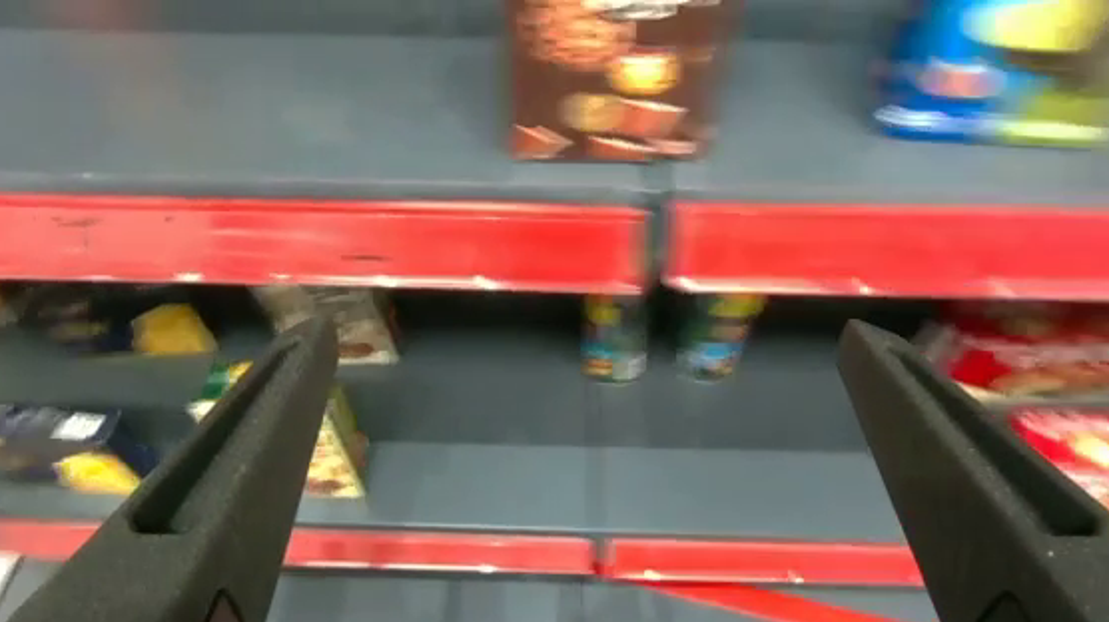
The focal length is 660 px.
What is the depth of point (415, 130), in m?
0.325
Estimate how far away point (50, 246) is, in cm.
30.4
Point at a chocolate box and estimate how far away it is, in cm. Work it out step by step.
Position in the image: (617, 58)
Endpoints: (511, 80), (717, 80)
Span in the image = 717 - 511 = 206 px
Physical span ≈ 9.1 cm
Depth = focal length * physical span / span in the image = 660 * 9.1 / 206 = 29.2 cm
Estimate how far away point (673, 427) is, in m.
0.658
